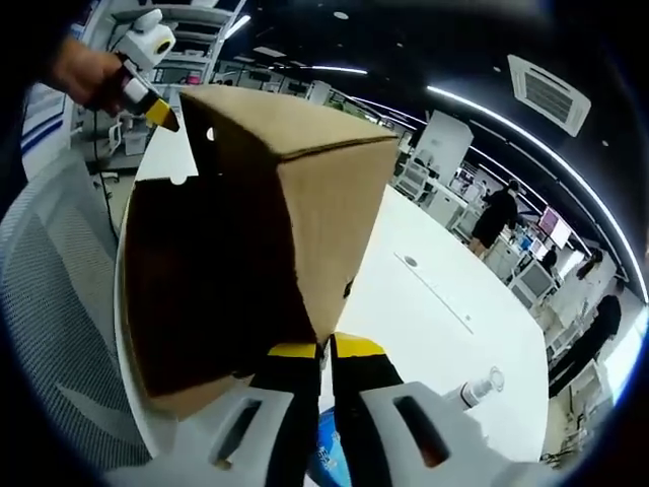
Depth order question: does the surface at column 408, row 261 come after the surface at column 435, row 75 going away from the camera? True or false?
false

depth of the surface at column 480, row 251
I need it in meters. Digits only.
2.229

how far is the surface at column 170, row 148 from the surface at column 443, row 293 in real life
I need it in meters. Digits only.
0.952

What distance separates the surface at column 443, row 293 from the camera (meters)? Digits only.
0.460

From where this photo was taken, how far away is the surface at column 428, row 278 (meters)? Digits only.
0.489

Based on this photo, what's the distance between the surface at column 435, row 75 and the surface at column 408, row 261 (meters)? Digits only.
4.439

